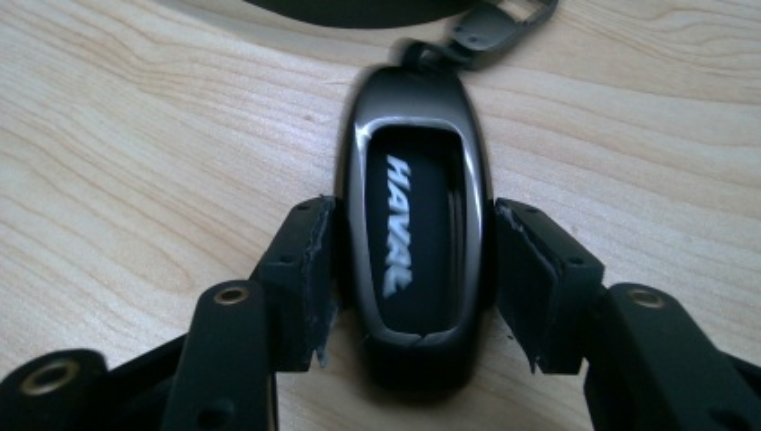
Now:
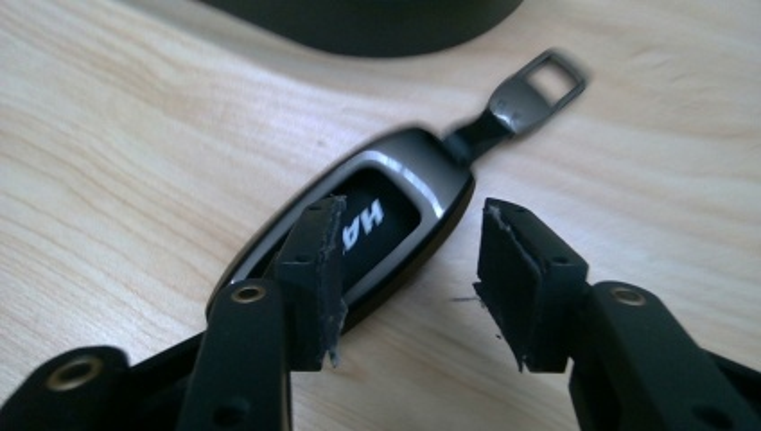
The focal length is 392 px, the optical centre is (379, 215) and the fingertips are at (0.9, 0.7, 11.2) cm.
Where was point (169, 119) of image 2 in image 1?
[144, 95]
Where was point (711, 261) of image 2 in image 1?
[755, 241]
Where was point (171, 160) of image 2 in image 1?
[144, 139]
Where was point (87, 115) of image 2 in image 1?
[56, 93]
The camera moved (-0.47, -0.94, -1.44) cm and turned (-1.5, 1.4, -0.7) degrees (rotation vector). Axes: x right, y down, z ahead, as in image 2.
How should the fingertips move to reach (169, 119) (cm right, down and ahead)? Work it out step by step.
Same point in image 1: (144, 95)
Lens distortion: small
Corrected for the turn = (144, 95) rotated by (1.5, -1.4, 0.7) degrees = (130, 79)
Disparity in y = 79 - 119 = -40 px
Pixels from centre = 79 - 215 = -136 px
Depth = (focal length × move down - pixels from centre × move ahead) / disparity = (392 × (-0.94) - (-136) × (-1.44)) / (-40) = (-368.48 - 195.84) / (-40) = -564.32 / (-40) = 14.1 cm
Right of the camera = (x - centre x) × depth / focal length = (169 - 379) × 14.1 / 392 = -7.6 cm
Down from the camera = (y - centre y) × depth / focal length = (119 - 215) × 14.1 / 392 = -3.5 cm
Offset = (right, down, depth) - fingertips = (-7.6, -3.5, 14.1) - (0.9, 0.7, 11.2) = (-8.5, -4.2, 2.9) cm
Between the fingers? no
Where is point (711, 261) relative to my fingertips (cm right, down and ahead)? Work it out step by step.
Same point in image 1: (755, 241)
Lens distortion: small
Corrected for the turn = (755, 241) rotated by (1.5, -1.4, 0.7) degrees = (736, 235)
Disparity in y = 235 - 261 = -26 px
Pixels from centre = 235 - 215 = 20 px
Depth = (focal length × move down - pixels from centre × move ahead) / disparity = (392 × (-0.94) - 20 × (-1.44)) / (-26) = (-368.48 - (-28.8)) / (-26) = -339.68 / (-26) = 13.1 cm
Right of the camera = (x - centre x) × depth / focal length = (711 - 379) × 13.1 / 392 = 11.1 cm
Down from the camera = (y - centre y) × depth / focal length = (261 - 215) × 13.1 / 392 = 1.5 cm
Offset = (right, down, depth) - fingertips = (11.1, 1.5, 13.1) - (0.9, 0.7, 11.2) = (10.2, 0.8, 1.9) cm
Between the fingers? no
